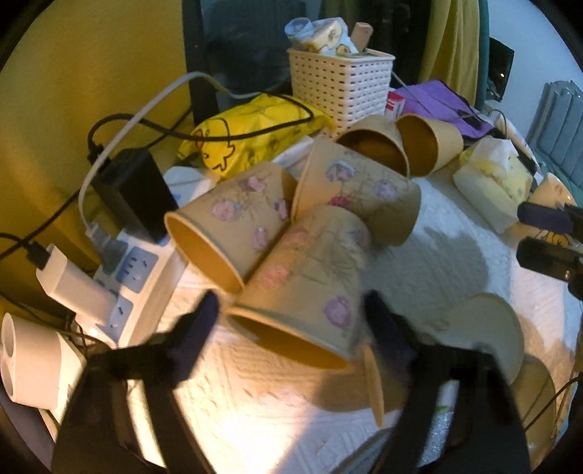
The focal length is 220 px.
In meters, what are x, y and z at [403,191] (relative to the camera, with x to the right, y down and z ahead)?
(0.076, -0.030, 0.134)

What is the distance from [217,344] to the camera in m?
0.134

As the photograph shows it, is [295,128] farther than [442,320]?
Yes

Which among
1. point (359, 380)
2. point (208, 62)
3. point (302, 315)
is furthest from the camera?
point (208, 62)

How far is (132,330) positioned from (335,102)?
27.2cm

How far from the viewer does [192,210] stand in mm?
114

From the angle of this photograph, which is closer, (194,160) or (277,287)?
(277,287)

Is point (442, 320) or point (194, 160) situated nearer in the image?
point (442, 320)

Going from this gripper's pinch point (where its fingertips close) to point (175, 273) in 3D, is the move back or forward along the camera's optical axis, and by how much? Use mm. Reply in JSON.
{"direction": "forward", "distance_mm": 26}

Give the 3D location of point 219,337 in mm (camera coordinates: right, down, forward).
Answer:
(-49, 70, 137)

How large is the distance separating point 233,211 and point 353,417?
148mm

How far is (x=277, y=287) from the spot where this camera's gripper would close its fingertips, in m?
0.041

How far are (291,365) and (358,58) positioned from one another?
0.262 m

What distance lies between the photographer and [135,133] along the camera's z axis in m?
0.132

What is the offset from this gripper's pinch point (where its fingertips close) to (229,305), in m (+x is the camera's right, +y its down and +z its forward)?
(-0.043, 0.015, 0.020)

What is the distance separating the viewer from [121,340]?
108mm

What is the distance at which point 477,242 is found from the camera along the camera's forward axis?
16.6cm

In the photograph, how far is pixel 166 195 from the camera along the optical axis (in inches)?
5.65

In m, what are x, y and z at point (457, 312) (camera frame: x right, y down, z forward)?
(0.132, 0.060, 0.132)

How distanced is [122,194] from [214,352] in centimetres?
12.0

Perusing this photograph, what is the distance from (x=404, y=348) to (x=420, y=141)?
0.203 meters

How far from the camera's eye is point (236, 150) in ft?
0.538

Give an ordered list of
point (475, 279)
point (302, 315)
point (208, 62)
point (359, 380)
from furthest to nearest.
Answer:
point (208, 62)
point (475, 279)
point (359, 380)
point (302, 315)

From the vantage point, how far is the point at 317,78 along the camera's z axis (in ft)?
0.639

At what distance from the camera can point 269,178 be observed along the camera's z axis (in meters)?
0.145

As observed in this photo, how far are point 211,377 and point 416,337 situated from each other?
0.126m

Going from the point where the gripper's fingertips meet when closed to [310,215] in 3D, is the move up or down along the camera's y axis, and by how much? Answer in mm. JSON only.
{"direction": "up", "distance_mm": 47}
